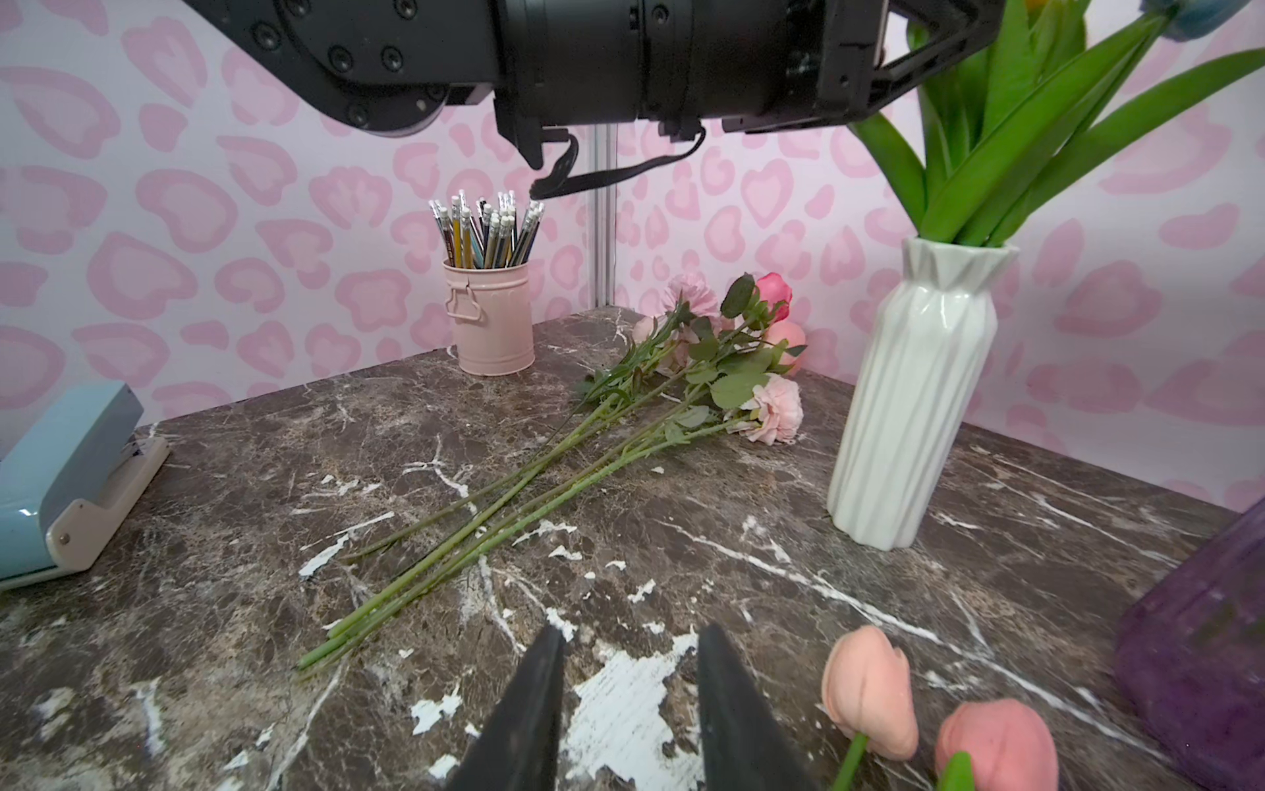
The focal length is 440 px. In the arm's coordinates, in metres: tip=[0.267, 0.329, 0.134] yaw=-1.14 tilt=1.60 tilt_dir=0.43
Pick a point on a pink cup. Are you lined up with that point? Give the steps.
Pink cup: pixel (490, 320)
Spot straight below the gripper: below the picture
Error right in the picture ≈ -0.156 m
Error up in the picture ≈ 0.410 m
Picture right, in the arm's axes = (cos(yaw), sin(yaw)) = (cos(-1.14), sin(-1.14)) = (0.418, -0.909)
Picture up, in the arm's axes = (-sin(yaw), cos(yaw)) = (0.909, 0.418)
Move = error right × picture right + error up × picture up = -0.156 × (0.418, -0.909) + 0.410 × (0.909, 0.418) = (0.307, 0.313) m
Target = tip + move = (0.267, 0.329) + (0.307, 0.313) = (0.574, 0.642) m
Distance to move = √(0.307² + 0.313²) = 0.438 m
Lined up (within 0.02 m)? 0.438 ≥ 0.02, so no
